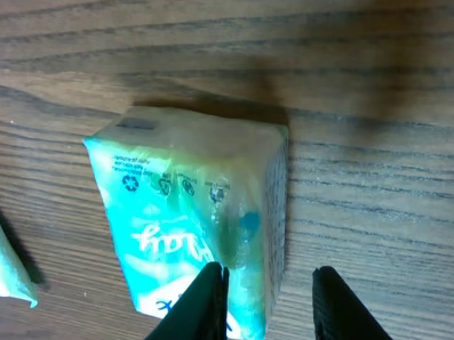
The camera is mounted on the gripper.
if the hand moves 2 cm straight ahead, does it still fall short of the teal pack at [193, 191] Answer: no
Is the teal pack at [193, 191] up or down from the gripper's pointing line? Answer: up
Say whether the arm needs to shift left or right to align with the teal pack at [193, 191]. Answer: left
